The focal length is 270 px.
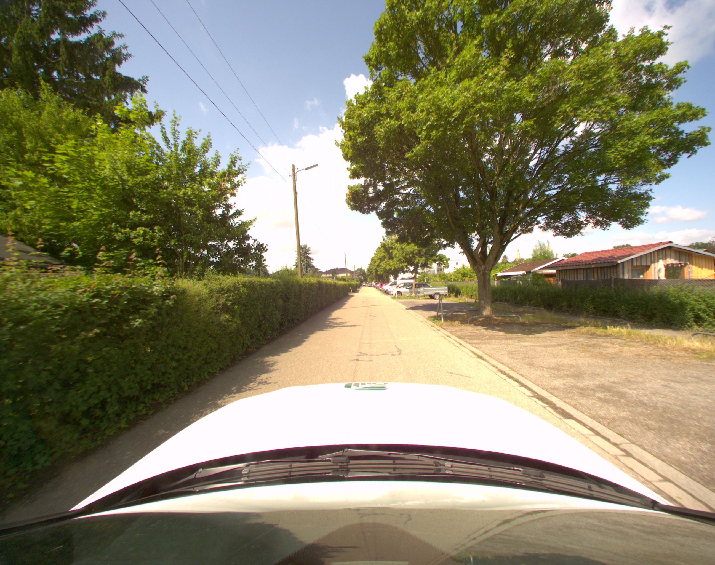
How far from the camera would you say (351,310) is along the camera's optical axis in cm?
1452

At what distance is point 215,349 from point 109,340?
71.8 inches

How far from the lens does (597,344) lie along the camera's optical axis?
5948 millimetres

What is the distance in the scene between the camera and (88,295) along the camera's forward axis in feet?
8.45

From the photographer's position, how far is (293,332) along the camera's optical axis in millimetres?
8269

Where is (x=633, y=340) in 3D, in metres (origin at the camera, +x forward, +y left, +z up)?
(6.29, -6.37, -1.39)

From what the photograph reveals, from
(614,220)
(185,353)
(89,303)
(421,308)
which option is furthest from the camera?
(421,308)

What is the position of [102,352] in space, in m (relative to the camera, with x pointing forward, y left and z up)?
(2.82, 2.74, -0.74)

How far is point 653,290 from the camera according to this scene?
886 centimetres

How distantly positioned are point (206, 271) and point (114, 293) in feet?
13.5

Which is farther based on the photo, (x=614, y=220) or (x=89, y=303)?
(x=614, y=220)

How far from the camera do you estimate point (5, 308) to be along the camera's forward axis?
2.08 m

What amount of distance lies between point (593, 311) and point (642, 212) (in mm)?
4103

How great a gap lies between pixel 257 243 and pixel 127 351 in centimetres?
543

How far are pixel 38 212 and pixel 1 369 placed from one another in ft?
24.6

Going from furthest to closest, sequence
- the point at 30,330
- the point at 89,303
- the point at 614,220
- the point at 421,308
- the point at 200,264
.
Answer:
the point at 421,308 > the point at 614,220 > the point at 200,264 > the point at 89,303 > the point at 30,330

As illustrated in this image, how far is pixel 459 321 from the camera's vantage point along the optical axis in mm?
9945

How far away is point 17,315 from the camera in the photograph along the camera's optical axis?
2.19 m

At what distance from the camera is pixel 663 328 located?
793cm

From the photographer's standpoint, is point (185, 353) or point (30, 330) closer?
point (30, 330)

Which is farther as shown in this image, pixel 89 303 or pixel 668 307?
pixel 668 307

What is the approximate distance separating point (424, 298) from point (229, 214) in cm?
1869

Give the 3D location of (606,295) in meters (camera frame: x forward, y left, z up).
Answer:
(10.39, -9.47, -0.55)
